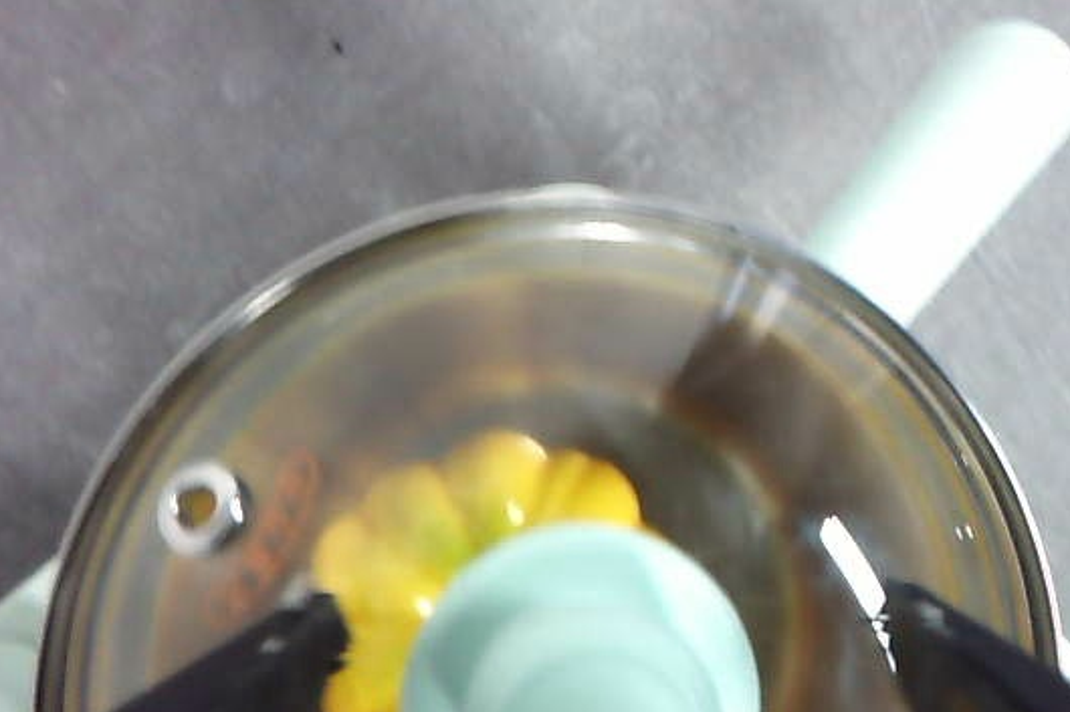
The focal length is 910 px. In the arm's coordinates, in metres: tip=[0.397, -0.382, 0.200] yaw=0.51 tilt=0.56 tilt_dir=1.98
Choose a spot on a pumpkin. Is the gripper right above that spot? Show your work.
Pumpkin: pixel (439, 559)
Spot straight below the gripper: (620, 618)
Error right in the picture ≈ -0.027 m
Error up in the picture ≈ 0.008 m
Picture right, in the arm's axes = (cos(yaw), sin(yaw)) = (cos(0.51), sin(0.51)) = (0.873, 0.488)
Picture up, in the arm's axes = (-sin(yaw), cos(yaw)) = (-0.488, 0.873)
Move = error right · picture right + error up · picture up = -0.027 · (0.873, 0.488) + 0.008 · (-0.488, 0.873) = (-0.027, -0.006) m
Goal = tip + move = (0.397, -0.382) + (-0.027, -0.006) = (0.370, -0.388) m
Length of the move = √((-0.027)² + (-0.006)²) = 0.028 m
Lined up (within 0.02 m)? 0.028 ≥ 0.02, so no
